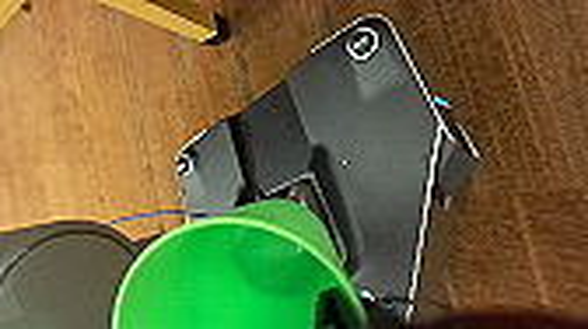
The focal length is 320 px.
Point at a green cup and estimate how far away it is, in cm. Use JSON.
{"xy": [243, 271], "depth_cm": 18.0}
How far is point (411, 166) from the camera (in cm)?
50.8
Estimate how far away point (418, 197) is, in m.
0.498
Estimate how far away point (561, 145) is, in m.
0.651
